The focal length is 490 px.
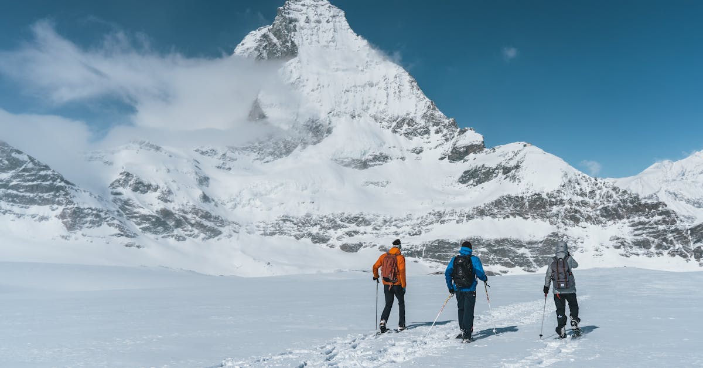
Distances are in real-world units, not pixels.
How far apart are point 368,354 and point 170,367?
11.3 feet

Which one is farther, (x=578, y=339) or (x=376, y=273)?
(x=376, y=273)

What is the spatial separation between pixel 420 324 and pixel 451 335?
200 cm

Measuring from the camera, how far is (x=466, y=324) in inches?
419

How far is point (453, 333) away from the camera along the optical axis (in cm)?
1186

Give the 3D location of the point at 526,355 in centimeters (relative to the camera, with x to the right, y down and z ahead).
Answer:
(310, 304, 876)

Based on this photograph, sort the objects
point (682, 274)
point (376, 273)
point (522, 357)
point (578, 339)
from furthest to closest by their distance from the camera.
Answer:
1. point (682, 274)
2. point (376, 273)
3. point (578, 339)
4. point (522, 357)

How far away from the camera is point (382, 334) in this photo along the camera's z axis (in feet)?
37.7

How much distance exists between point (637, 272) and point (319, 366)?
1390 inches

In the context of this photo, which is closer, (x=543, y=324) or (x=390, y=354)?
(x=390, y=354)

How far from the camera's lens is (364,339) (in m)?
10.8

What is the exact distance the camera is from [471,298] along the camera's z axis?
11180 mm

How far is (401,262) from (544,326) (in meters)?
4.08

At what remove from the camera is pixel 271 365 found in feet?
27.2

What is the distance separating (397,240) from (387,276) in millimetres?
934

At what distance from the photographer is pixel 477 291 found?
1083 inches

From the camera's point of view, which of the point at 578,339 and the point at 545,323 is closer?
the point at 578,339

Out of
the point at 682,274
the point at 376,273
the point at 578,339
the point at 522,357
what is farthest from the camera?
the point at 682,274

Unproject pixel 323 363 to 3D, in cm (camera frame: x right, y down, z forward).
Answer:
(-48, 309, 852)

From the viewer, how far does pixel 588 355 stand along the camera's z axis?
28.1ft

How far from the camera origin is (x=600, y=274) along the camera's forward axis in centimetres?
3672

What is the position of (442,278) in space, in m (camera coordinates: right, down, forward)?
(7.18, 7.43, 38.94)

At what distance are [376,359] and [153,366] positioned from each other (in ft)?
12.3
